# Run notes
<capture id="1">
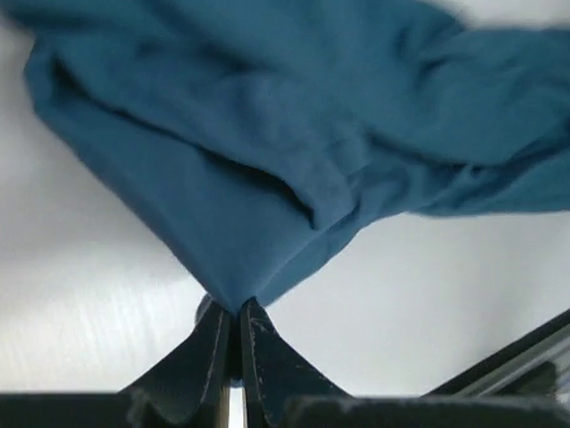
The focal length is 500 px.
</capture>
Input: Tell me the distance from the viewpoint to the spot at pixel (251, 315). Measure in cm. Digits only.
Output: 11.9
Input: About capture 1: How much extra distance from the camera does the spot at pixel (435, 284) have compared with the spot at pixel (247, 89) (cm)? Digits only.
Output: 17.7
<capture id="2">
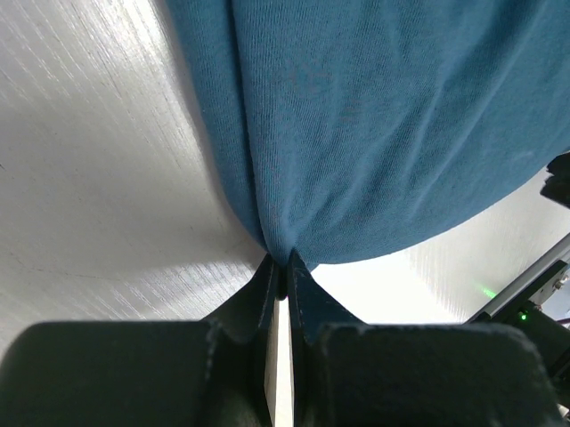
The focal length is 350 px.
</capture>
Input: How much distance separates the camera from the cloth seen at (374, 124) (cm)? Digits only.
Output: 13.7
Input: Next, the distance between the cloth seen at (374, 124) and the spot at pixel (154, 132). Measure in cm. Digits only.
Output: 8.3
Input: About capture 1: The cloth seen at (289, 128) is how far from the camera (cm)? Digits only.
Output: 29.8
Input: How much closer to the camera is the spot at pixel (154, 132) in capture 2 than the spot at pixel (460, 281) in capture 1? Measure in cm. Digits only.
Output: 39.0
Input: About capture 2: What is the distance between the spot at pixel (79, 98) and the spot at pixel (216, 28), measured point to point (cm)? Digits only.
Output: 3.8
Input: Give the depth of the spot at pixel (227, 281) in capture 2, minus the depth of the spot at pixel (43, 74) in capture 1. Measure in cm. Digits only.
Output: -10.5
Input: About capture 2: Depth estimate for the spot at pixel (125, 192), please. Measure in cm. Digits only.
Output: 10.0
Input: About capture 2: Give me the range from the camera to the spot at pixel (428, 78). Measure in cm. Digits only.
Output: 13.8
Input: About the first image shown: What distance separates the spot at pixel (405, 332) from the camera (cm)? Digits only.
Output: 45.3
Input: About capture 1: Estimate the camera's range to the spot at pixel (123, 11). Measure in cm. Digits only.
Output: 25.7
